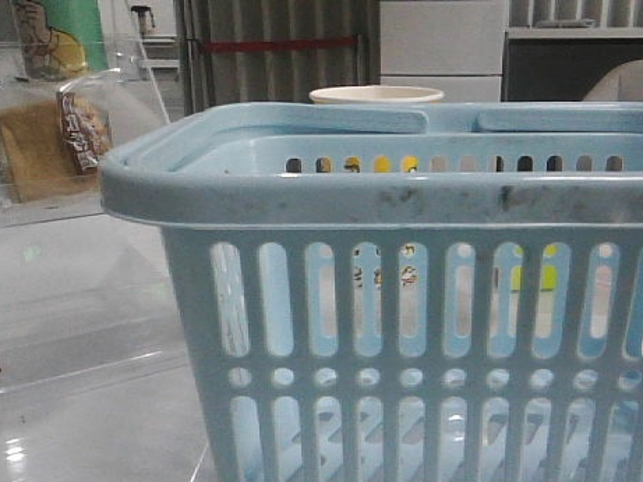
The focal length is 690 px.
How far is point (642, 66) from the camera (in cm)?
164.4
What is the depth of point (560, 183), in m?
0.243
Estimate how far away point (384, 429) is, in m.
0.316
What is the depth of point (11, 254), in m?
0.761
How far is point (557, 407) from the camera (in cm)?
30.8
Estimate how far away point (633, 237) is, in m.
0.271
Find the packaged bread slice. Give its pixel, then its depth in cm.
(52, 127), 53.2 cm
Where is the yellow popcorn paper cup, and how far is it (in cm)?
(371, 94), 68.1 cm
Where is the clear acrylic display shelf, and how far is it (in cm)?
(62, 307), 61.6 cm
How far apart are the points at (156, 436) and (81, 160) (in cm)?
24.4
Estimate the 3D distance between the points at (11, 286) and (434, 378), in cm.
53.3
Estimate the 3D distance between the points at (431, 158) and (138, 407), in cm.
25.5
